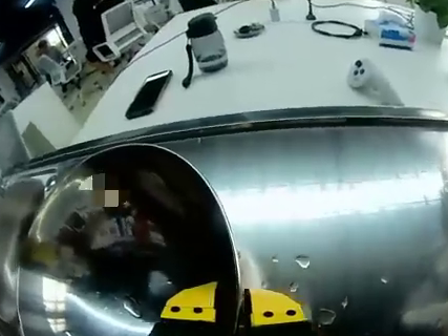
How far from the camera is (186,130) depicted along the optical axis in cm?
27.9

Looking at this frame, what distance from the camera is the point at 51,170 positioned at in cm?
36.0

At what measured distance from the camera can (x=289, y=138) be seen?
240mm

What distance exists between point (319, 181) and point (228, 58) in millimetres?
424

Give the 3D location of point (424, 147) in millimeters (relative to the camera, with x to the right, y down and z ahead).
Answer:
(237, -28, 185)

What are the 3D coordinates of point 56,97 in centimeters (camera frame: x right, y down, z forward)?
(-156.3, -66.1, 155.5)

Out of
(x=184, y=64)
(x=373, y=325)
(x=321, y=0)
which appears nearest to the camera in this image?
(x=373, y=325)

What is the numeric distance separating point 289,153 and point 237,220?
91mm

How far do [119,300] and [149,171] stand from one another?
0.127 meters

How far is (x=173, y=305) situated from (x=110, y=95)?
0.626 m

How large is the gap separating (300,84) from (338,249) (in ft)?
1.030

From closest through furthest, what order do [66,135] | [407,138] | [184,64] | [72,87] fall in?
[407,138] < [184,64] < [66,135] < [72,87]

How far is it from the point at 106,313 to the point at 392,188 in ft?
0.970

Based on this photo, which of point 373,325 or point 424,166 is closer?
point 373,325

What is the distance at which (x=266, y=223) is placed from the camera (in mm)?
188

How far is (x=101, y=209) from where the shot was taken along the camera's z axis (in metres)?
0.172

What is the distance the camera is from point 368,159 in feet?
0.649

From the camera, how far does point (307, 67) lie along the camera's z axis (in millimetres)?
407

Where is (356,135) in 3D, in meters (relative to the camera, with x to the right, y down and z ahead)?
(0.149, -0.038, 0.219)

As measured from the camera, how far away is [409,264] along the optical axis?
126mm

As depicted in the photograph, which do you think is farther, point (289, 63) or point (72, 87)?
point (72, 87)

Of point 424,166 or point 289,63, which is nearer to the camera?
point 424,166

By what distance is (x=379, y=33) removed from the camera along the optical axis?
41.6cm
